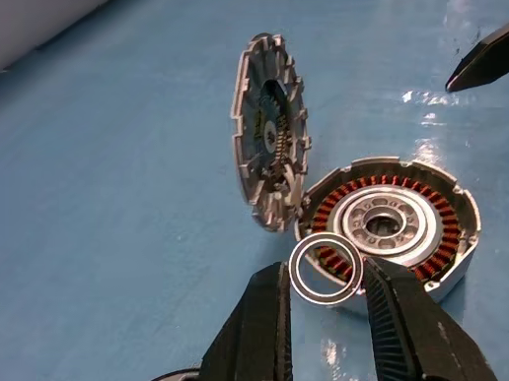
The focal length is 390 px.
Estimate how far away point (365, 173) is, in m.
0.243
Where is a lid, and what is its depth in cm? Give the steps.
Pixel: (270, 139)
Endpoints: (264, 33), (277, 231)
Size in pixels = sqrt((277 - 264)**2 + (231 - 33)**2) = 198 px
Real size ~ 9.1 cm
Distance = focal length * real size / size in pixels = 390 * 9.1 / 198 = 17.9 cm
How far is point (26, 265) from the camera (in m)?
0.270
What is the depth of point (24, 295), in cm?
25.3
